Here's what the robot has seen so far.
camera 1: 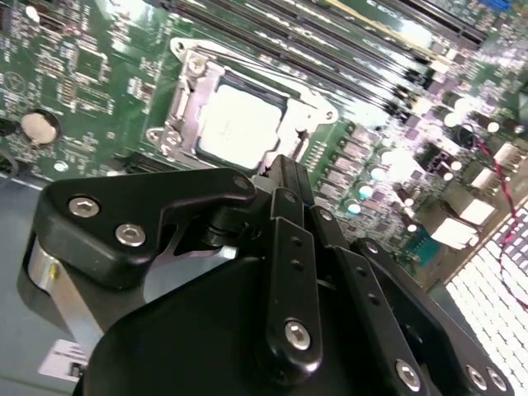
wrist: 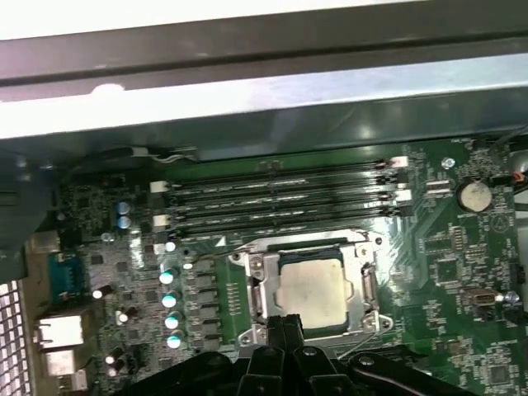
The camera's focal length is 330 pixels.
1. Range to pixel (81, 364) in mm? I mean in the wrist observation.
194
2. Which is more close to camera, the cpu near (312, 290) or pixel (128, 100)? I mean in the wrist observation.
pixel (128, 100)
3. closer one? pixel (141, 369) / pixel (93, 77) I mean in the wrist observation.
pixel (93, 77)
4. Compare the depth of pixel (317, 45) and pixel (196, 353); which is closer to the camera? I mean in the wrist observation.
pixel (317, 45)
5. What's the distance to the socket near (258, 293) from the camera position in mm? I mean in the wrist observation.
211
